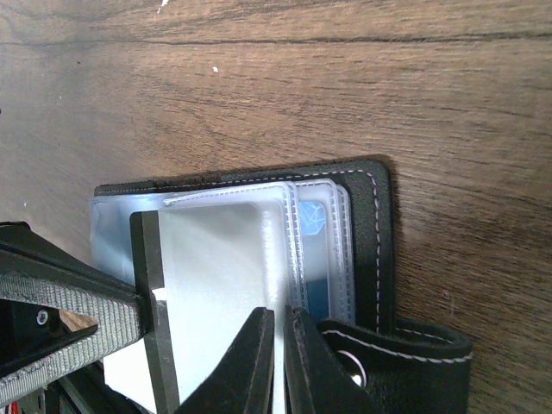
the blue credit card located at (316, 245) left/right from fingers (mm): right: 9
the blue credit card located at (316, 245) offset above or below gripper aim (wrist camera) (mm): up: 26
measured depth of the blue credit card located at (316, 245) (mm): 86
